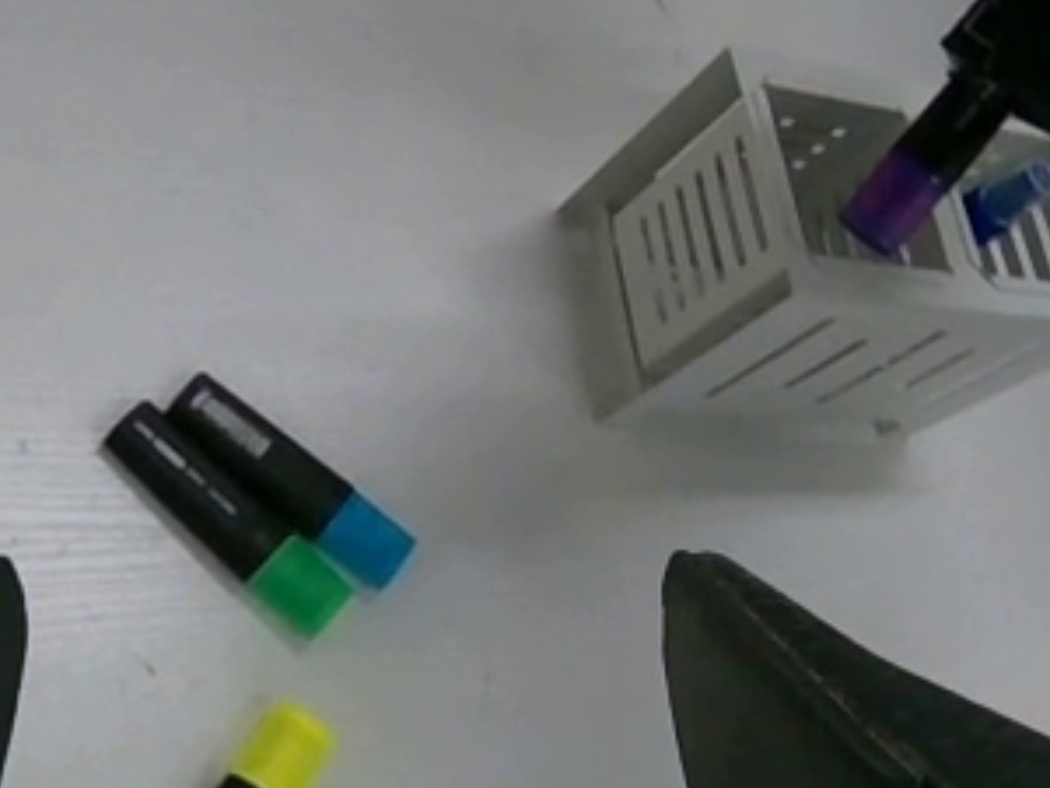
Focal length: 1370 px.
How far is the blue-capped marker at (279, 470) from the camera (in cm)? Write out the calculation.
True span ≈ 10.4 cm
Opposite edges: (183, 391), (399, 569)
Span in the image = √((399 - 183)² + (569 - 391)²) = 280 px
Distance from the camera = focal length × true span / span in the image = 1370 × 10.4 / 280 = 50.9 cm
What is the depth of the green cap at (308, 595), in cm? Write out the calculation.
True span ≈ 3.2 cm
Opposite edges: (269, 556), (331, 618)
Span in the image = √((331 - 269)² + (618 - 556)²) = 88 px
Distance from the camera = focal length × true span / span in the image = 1370 × 3.2 / 88 = 49.8 cm
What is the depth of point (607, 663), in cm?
55.4
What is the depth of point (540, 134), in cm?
64.5
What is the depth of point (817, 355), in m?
0.55
